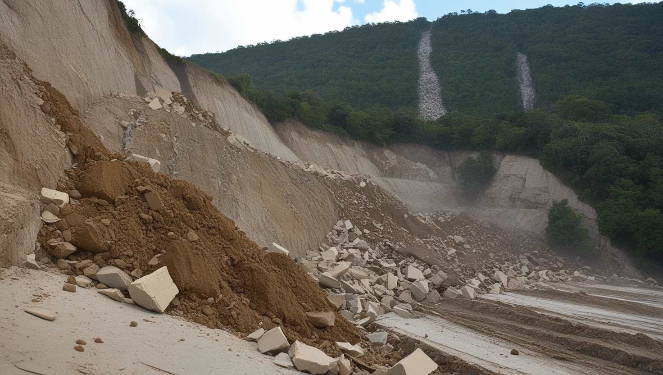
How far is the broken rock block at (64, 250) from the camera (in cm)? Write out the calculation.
Edges: (54, 255), (71, 244)
True size ≈ 29.5 cm
Size in pixels = sqrt((71 - 54)^2 + (255 - 244)^2) = 20 px
Focal length ≈ 400 px
Depth = focal length * true size / size in pixels = 400 * 29.5 / 20 = 590.0 cm
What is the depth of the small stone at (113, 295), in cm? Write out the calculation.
Edges: (98, 289), (124, 301)
True size ≈ 37.9 cm
Size in pixels = sqrt((124 - 98)^2 + (301 - 289)^2) = 29 px
Depth = focal length * true size / size in pixels = 400 * 37.9 / 29 = 522.8 cm
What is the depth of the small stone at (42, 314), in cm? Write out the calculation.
Edges: (24, 308), (55, 317)
True size ≈ 33.9 cm
Size in pixels = sqrt((55 - 24)^2 + (317 - 308)^2) = 32 px
Depth = focal length * true size / size in pixels = 400 * 33.9 / 32 = 423.8 cm
